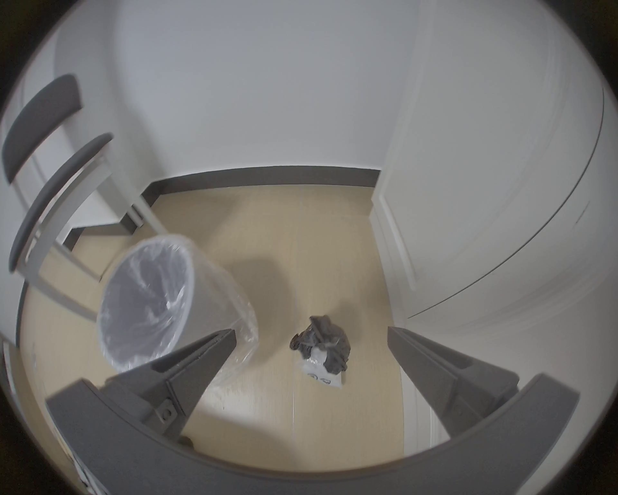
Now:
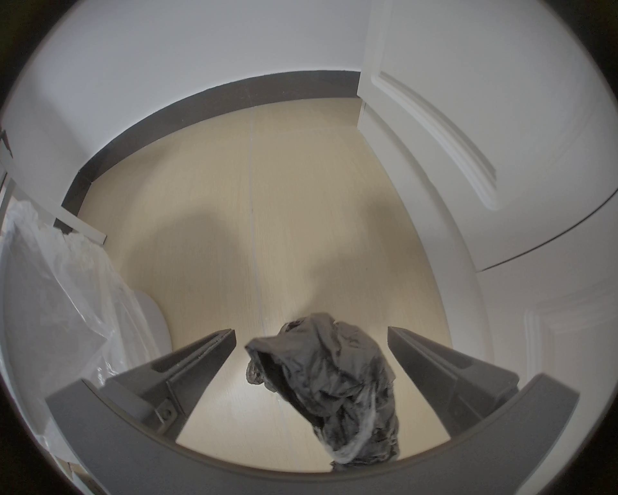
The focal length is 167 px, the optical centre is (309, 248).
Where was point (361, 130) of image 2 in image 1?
[371, 219]
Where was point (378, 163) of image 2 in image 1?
[376, 246]
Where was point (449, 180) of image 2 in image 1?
[399, 270]
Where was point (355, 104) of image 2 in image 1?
[372, 194]
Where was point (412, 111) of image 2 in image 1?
[392, 228]
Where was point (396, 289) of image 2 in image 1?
[368, 321]
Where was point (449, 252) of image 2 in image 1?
[399, 305]
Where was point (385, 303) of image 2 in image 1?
[360, 327]
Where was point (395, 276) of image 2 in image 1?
[369, 314]
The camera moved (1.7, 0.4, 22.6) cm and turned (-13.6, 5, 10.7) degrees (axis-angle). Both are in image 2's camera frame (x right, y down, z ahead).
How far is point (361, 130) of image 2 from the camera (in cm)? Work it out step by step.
In image 1: (371, 219)
Lens distortion: too large to triangulate
Depth ≈ 33.9 cm
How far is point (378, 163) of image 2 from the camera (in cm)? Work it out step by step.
In image 1: (376, 246)
Lens distortion: too large to triangulate
Depth ≈ 30.8 cm
